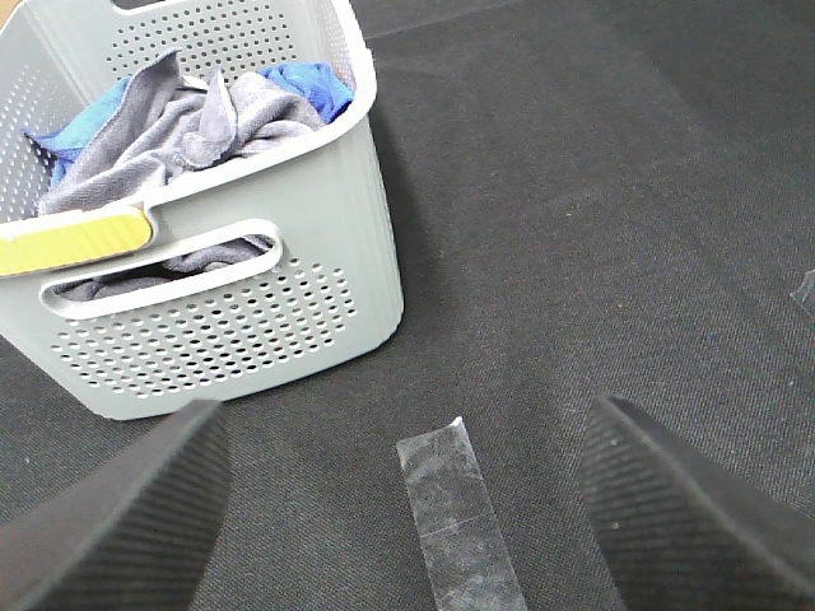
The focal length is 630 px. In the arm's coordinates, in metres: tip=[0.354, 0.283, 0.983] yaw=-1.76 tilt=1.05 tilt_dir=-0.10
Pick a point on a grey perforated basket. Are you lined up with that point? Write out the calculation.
Grey perforated basket: at (256, 320)
Spot straight below the gripper: below the picture
Error right in the picture ≈ -0.108 m
Error up in the picture ≈ 0.158 m
Picture right, in the arm's axes = (cos(yaw), sin(yaw)) = (cos(-1.76), sin(-1.76)) = (-0.188, -0.982)
Picture up, in the arm's axes = (-sin(yaw), cos(yaw)) = (0.982, -0.188)
Move = error right * picture right + error up * picture up = -0.108 * (-0.188, -0.982) + 0.158 * (0.982, -0.188) = (0.175, 0.076) m
Target = tip + move = (0.354, 0.283) + (0.175, 0.076) = (0.529, 0.359) m
Length of the move = sqrt(0.175^2 + 0.076^2) = 0.191 m
Lined up (within 0.02 m)? 0.191 >= 0.02, so no
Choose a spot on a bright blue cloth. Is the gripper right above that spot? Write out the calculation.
Bright blue cloth: at (312, 87)
Spot straight below the gripper: below the picture
Error right in the picture ≈ -0.097 m
Error up in the picture ≈ 0.385 m
Picture right, in the arm's axes = (cos(yaw), sin(yaw)) = (cos(-1.76), sin(-1.76)) = (-0.188, -0.982)
Picture up, in the arm's axes = (-sin(yaw), cos(yaw)) = (0.982, -0.188)
Move = error right * picture right + error up * picture up = -0.097 * (-0.188, -0.982) + 0.385 * (0.982, -0.188) = (0.396, 0.023) m
Target = tip + move = (0.354, 0.283) + (0.396, 0.023) = (0.750, 0.306) m
Length of the move = sqrt(0.396^2 + 0.023^2) = 0.397 m
Lined up (within 0.02 m)? 0.397 >= 0.02, so no
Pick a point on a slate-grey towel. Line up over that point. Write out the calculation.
Slate-grey towel: at (167, 127)
Spot straight below the gripper: below the picture
Error right in the picture ≈ -0.193 m
Error up in the picture ≈ 0.321 m
Picture right, in the arm's axes = (cos(yaw), sin(yaw)) = (cos(-1.76), sin(-1.76)) = (-0.188, -0.982)
Picture up, in the arm's axes = (-sin(yaw), cos(yaw)) = (0.982, -0.188)
Move = error right * picture right + error up * picture up = -0.193 * (-0.188, -0.982) + 0.321 * (0.982, -0.188) = (0.352, 0.129) m
Target = tip + move = (0.354, 0.283) + (0.352, 0.129) = (0.706, 0.412) m
Length of the move = sqrt(0.352^2 + 0.129^2) = 0.375 m
Lined up before the move (within 0.02 m)? 0.375 >= 0.02, so no
